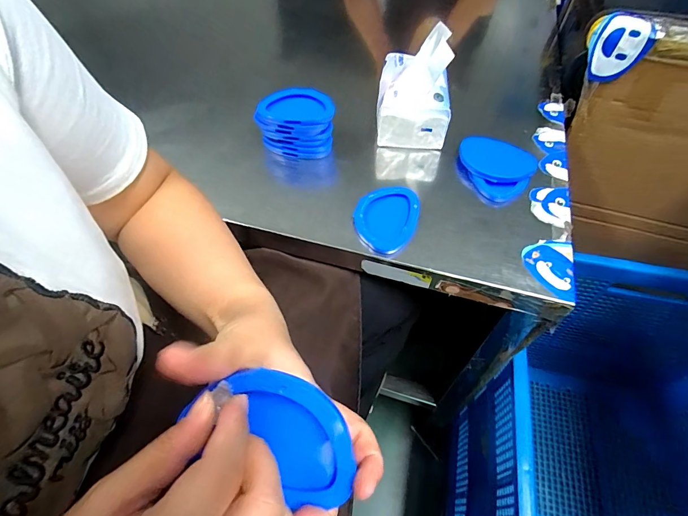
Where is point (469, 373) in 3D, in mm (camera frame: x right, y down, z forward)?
(204, 188, 592)

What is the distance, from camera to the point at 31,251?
172 millimetres

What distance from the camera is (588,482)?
2.855ft

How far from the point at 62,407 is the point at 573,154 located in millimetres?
740

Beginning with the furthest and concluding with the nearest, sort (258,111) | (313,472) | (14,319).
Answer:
1. (258,111)
2. (313,472)
3. (14,319)

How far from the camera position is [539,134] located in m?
0.520

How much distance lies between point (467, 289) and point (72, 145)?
0.359m

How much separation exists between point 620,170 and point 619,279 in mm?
207

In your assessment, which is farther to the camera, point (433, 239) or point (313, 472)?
point (433, 239)

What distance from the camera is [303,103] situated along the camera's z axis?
480 mm

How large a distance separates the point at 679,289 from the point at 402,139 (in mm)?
605

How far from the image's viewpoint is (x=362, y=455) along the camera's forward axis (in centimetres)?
19.3

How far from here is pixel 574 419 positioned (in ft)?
3.111

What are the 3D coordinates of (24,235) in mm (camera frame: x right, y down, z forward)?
(-150, -11, 170)

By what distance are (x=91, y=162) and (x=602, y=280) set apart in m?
0.816

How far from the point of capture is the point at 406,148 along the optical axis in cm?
50.6

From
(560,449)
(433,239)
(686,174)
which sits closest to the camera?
(433,239)

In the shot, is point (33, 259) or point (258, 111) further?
point (258, 111)

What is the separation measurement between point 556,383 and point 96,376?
116.1cm

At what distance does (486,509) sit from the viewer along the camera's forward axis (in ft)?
2.270

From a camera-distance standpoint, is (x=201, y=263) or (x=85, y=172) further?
(x=201, y=263)

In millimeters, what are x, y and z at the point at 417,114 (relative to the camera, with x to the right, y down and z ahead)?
(94, -183, 464)

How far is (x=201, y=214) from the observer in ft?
1.055
